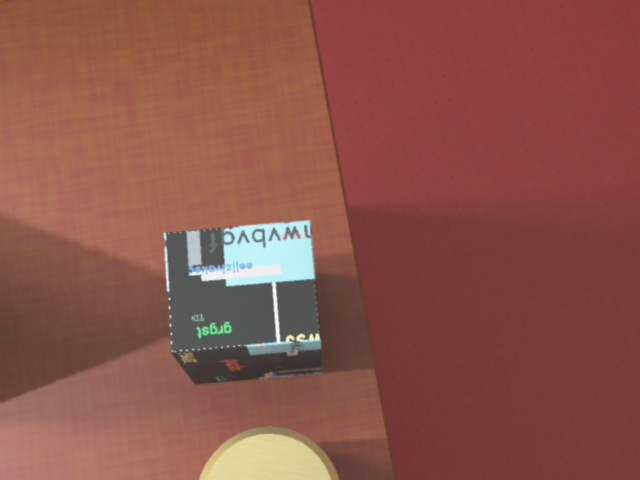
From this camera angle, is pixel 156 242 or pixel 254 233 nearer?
pixel 254 233

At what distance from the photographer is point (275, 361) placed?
0.692 metres

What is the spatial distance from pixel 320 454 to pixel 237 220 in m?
0.194

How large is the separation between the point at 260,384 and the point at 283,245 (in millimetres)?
135

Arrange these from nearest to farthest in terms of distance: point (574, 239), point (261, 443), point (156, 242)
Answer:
point (261, 443) → point (156, 242) → point (574, 239)

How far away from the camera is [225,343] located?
2.089 feet

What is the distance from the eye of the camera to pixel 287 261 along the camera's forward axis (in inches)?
25.48

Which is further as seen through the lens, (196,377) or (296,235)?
(196,377)

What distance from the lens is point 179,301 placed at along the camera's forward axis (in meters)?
0.642

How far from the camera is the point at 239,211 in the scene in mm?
780

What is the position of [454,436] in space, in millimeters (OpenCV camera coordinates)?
(163, 238, 1520)

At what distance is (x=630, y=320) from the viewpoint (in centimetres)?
155.4

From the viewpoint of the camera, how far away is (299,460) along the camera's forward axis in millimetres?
634

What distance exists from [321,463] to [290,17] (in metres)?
0.313

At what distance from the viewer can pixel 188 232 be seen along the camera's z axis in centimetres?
65.1

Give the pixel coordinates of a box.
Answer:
(243, 302)

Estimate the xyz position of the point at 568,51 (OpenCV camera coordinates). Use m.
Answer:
(0.325, -0.247, 1.641)

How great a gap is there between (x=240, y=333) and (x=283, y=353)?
3.9cm
